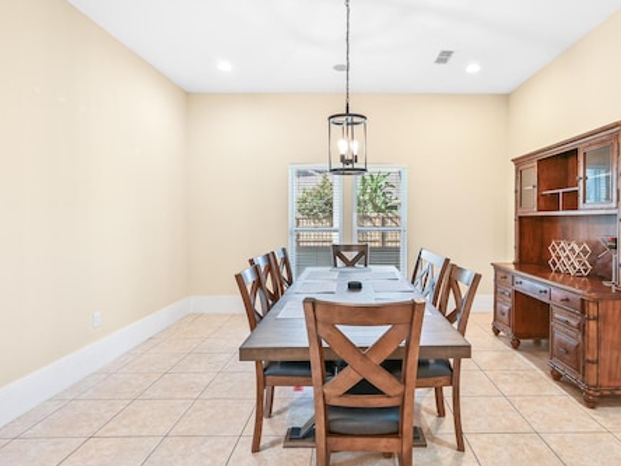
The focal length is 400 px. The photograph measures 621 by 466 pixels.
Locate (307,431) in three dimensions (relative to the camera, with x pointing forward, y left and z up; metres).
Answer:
(2.40, 0.01, -1.16)

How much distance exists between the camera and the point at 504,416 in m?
2.53

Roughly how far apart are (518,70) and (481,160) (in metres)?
1.22

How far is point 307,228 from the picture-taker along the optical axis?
205 inches

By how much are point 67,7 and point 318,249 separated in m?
3.42

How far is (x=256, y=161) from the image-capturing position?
534 cm

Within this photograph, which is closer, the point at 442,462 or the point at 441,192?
the point at 442,462

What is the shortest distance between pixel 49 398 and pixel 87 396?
25 centimetres

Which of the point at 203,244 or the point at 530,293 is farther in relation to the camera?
the point at 203,244

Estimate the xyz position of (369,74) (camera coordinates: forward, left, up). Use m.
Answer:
(4.44, -0.70, 1.82)

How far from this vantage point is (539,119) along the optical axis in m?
4.21

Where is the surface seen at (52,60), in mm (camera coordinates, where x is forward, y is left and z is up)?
(3106, 1883, 1279)

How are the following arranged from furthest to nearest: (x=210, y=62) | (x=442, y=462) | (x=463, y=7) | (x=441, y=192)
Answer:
(x=441, y=192) > (x=210, y=62) > (x=463, y=7) > (x=442, y=462)

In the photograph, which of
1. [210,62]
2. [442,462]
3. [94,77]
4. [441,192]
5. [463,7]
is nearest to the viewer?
[442,462]

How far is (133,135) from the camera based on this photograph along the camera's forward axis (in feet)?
13.8

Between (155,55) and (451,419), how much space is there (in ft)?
13.9

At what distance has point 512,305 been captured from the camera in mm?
3704

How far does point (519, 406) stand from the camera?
8.68ft

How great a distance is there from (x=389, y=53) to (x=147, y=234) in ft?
10.4

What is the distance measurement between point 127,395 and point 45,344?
2.24ft

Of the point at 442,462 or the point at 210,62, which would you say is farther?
the point at 210,62

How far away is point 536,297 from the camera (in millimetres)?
3246

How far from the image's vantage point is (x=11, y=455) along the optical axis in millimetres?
2428
